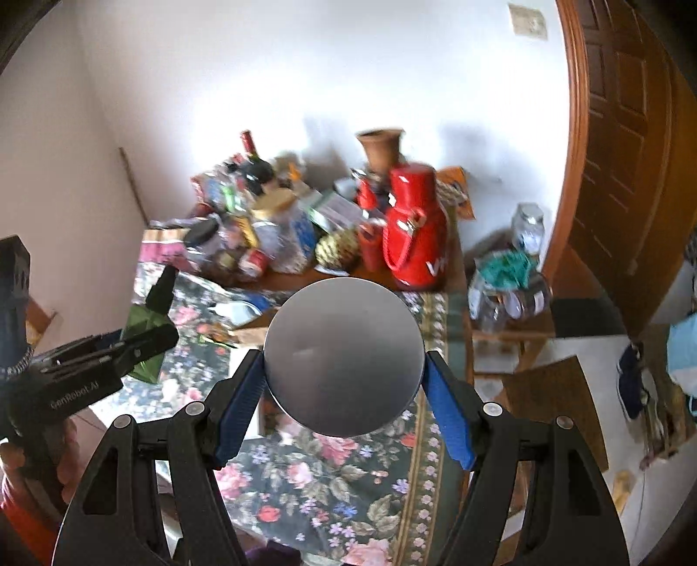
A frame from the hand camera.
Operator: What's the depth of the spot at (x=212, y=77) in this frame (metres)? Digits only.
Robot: 0.525
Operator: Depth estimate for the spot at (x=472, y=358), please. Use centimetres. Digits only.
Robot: 33.6
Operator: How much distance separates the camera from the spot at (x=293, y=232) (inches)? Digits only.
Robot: 19.6
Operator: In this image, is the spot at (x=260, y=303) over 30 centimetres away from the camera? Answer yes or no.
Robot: yes
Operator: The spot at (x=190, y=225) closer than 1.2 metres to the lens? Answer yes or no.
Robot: yes
